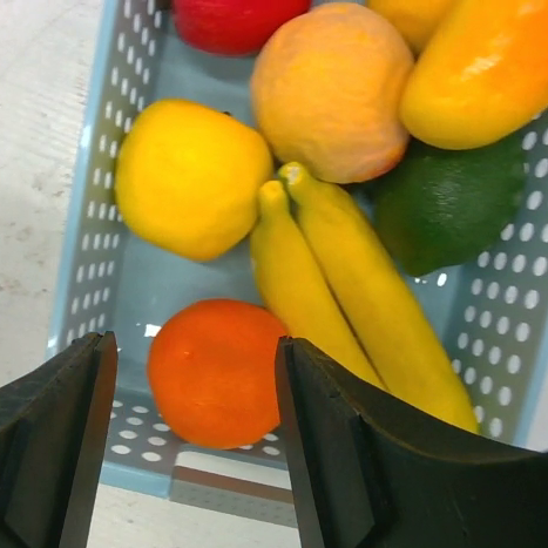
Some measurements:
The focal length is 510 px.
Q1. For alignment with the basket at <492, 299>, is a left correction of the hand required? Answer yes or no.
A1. No.

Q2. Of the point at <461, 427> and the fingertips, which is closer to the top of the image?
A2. The fingertips.

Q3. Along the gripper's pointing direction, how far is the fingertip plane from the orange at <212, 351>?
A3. About 0.043 meters.

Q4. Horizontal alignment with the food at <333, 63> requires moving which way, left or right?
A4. Right.

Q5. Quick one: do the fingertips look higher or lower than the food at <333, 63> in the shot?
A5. Lower.

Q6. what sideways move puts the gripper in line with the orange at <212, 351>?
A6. 0.007 meters to the right.

